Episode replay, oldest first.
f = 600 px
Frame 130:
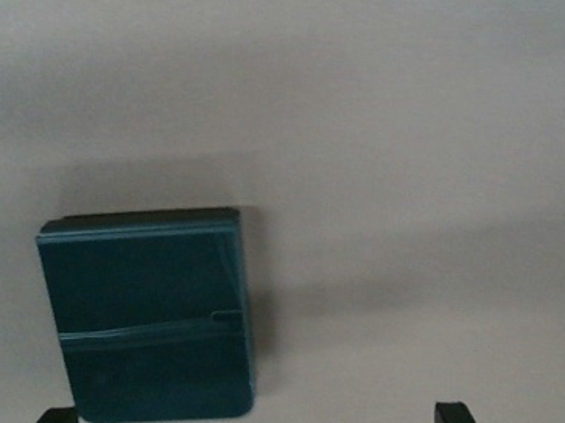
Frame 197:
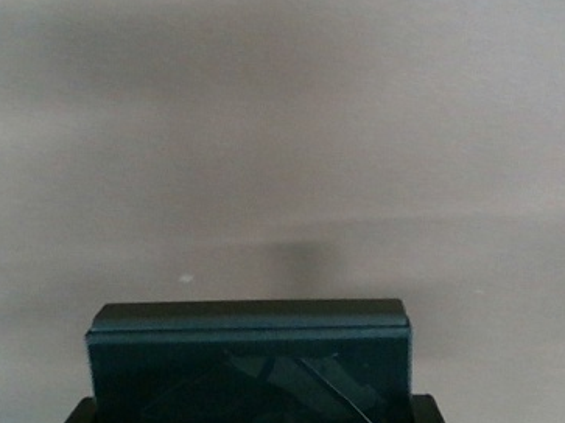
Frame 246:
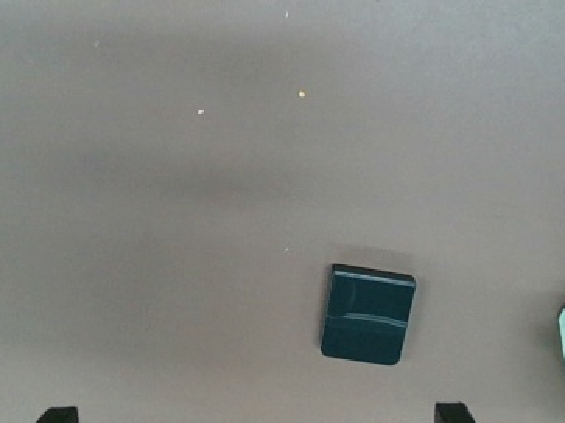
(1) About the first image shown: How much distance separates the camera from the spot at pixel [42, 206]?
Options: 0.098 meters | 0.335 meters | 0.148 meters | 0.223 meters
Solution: 0.223 meters
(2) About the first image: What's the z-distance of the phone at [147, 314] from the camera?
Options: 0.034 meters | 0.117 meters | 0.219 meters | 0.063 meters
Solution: 0.219 meters
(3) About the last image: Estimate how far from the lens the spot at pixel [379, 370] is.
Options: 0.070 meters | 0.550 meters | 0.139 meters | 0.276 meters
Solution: 0.550 meters
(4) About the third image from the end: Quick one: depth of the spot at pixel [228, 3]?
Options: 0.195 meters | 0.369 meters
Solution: 0.195 meters
